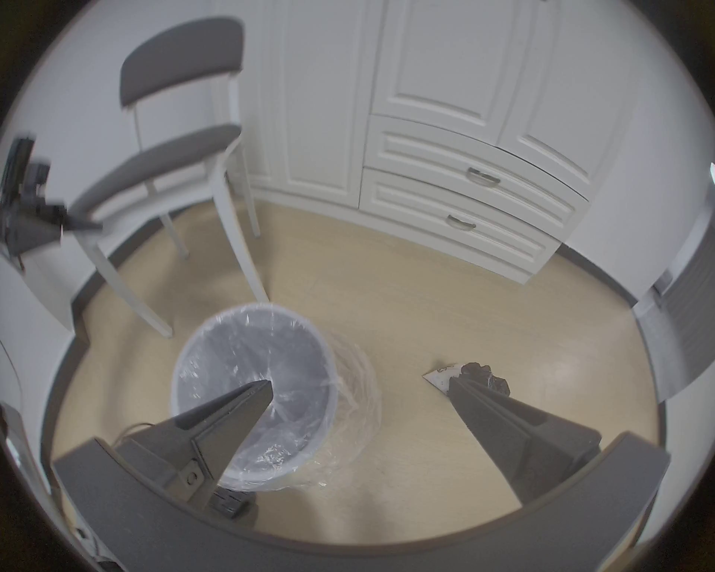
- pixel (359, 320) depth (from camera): 0.542 metres
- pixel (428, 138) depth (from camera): 0.477 metres
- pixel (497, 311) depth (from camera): 0.596 metres
